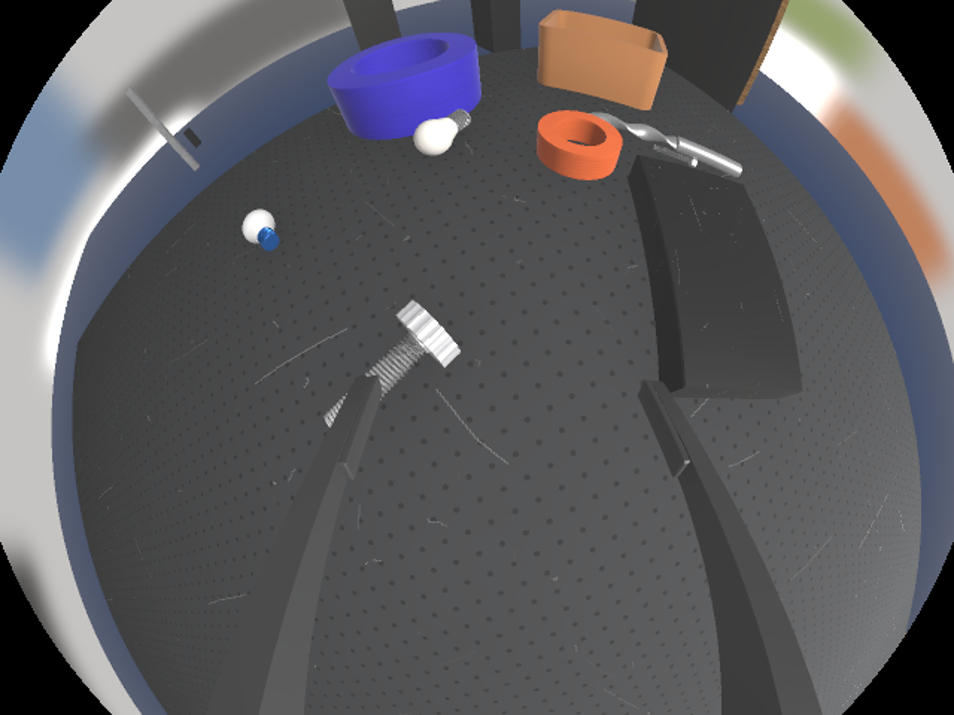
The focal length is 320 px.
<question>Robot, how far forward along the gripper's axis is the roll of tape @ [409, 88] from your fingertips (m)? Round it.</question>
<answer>0.15 m.</answer>
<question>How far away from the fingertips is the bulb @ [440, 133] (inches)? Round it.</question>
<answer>6 in.</answer>
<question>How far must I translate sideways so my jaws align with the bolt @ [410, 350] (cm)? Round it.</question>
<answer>4 cm left.</answer>
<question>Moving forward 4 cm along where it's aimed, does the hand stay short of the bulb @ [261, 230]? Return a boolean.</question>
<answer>True</answer>
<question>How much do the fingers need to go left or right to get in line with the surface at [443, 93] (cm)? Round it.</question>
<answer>4 cm left.</answer>
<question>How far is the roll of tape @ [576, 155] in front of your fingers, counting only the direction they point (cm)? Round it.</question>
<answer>12 cm.</answer>
